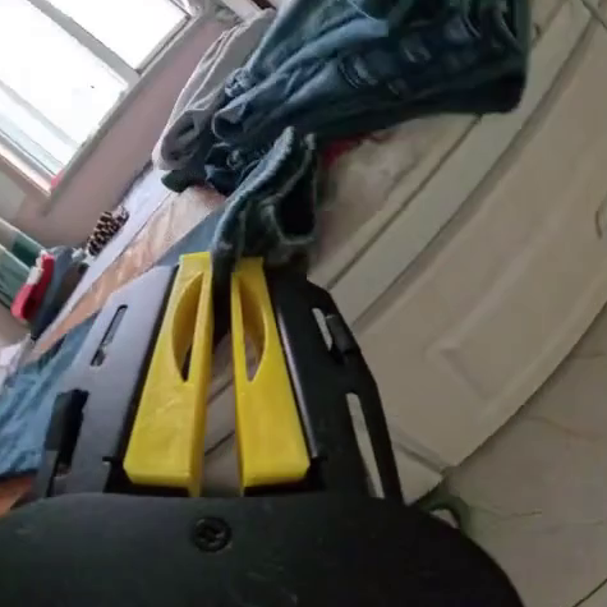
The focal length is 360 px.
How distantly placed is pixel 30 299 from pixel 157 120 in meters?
1.740

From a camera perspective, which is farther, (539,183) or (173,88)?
(173,88)

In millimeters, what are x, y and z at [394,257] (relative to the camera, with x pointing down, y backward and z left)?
(-43, -341, -87)

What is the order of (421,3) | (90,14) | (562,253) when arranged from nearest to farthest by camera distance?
1. (421,3)
2. (562,253)
3. (90,14)

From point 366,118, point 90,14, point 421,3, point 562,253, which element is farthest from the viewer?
point 90,14

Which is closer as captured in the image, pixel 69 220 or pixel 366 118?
pixel 366 118

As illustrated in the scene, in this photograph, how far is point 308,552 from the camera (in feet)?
0.157

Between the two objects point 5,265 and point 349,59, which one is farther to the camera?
point 5,265

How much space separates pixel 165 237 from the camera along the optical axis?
0.652m

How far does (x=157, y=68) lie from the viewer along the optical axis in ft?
6.937

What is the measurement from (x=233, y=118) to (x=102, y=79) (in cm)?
265.3

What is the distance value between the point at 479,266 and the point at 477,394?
24.8 centimetres

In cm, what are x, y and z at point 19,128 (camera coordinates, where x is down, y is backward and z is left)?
(-140.8, -210.2, 226.5)

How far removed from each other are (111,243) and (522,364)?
55.29 inches

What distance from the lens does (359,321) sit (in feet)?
1.252

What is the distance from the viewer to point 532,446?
0.607 m

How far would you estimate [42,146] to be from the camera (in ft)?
7.358

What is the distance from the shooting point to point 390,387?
1.513ft

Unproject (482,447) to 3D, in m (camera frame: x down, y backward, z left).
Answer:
(0.295, -0.678, -0.373)

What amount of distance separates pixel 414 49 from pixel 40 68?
3.128 metres

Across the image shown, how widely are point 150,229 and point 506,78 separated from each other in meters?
0.808

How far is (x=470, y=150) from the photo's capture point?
1.028ft

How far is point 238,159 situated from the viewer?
46.9 cm
